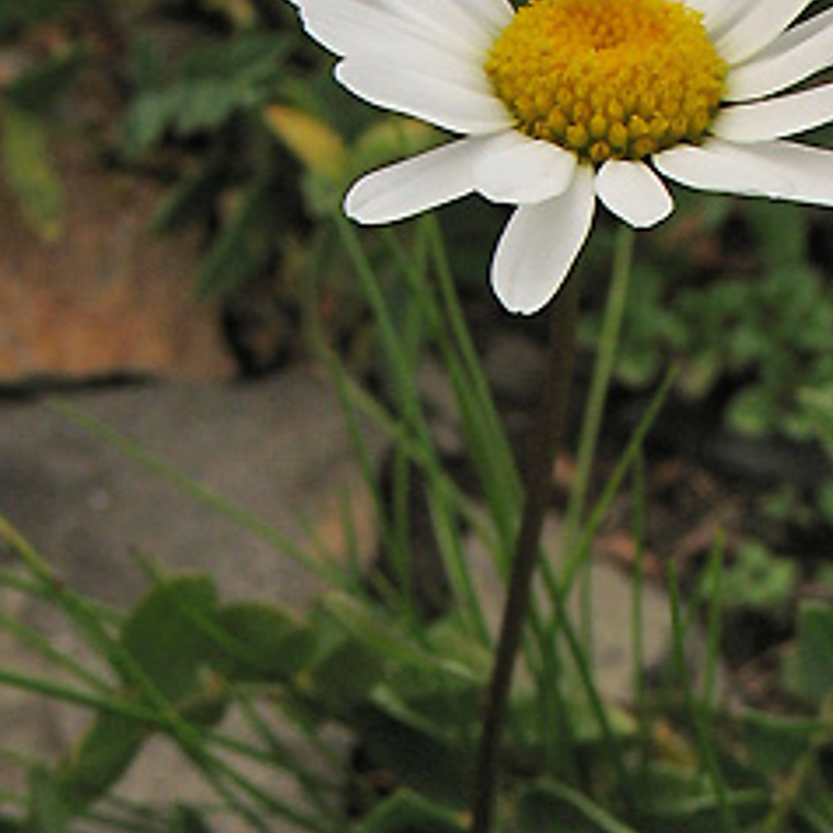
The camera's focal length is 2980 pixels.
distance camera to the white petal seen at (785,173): 7.5 inches
